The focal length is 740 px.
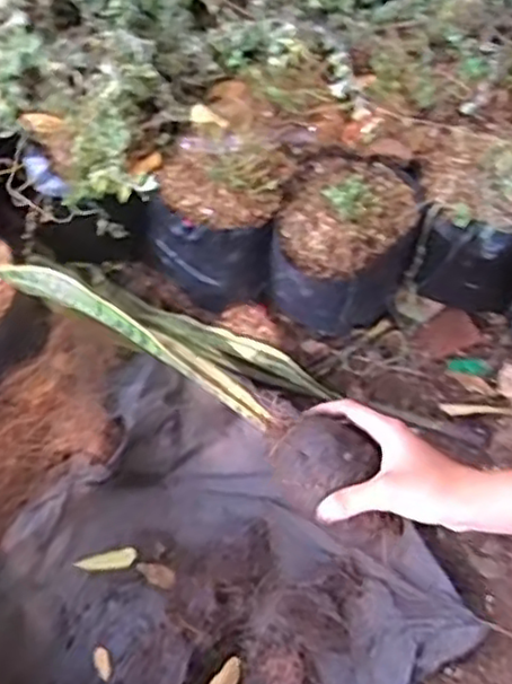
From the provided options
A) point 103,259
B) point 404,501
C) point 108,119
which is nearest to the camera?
point 404,501

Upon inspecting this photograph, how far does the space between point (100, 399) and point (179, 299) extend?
160 mm

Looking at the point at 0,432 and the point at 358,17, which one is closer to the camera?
the point at 0,432

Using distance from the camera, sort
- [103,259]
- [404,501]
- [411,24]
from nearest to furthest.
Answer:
[404,501]
[411,24]
[103,259]

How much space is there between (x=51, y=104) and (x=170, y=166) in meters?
0.145

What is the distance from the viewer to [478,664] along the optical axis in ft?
2.327

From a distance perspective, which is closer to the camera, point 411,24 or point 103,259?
point 411,24

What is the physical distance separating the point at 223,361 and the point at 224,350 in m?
0.012

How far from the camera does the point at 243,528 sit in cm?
75.9

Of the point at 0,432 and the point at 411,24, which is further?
the point at 411,24

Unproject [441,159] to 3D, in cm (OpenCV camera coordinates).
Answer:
(19.1, -19.0, 76.0)

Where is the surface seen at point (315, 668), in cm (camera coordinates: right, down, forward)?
(4.8, 27.7, 69.5)

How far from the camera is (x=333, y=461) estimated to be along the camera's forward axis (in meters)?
0.561

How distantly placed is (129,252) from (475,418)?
1.379 ft

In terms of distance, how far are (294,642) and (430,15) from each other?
65.0cm

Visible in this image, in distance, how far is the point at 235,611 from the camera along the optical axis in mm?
721

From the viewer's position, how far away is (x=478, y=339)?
84.2 cm

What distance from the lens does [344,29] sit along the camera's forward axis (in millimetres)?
759

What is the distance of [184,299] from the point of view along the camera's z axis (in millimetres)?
848

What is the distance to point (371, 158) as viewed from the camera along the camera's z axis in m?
0.785

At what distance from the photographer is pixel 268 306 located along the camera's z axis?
86.8 cm

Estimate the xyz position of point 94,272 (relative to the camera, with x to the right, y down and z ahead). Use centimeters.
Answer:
(-18.4, -8.0, 82.3)

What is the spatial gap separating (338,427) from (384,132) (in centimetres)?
37.7
